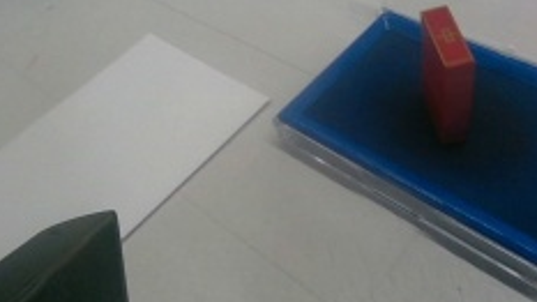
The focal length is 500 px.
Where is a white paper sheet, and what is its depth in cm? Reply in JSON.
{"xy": [111, 151], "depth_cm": 25.6}
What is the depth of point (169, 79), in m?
0.278
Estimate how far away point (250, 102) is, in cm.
25.7
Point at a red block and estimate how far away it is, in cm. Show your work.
Position in the image: (448, 56)
Endpoints: (448, 8), (448, 141)
Span in pixels = 141 - 8 = 133 px
Real span ≈ 5.0 cm
Depth = focal length * real span / span in pixels = 500 * 5.0 / 133 = 18.8 cm
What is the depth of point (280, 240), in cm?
21.1
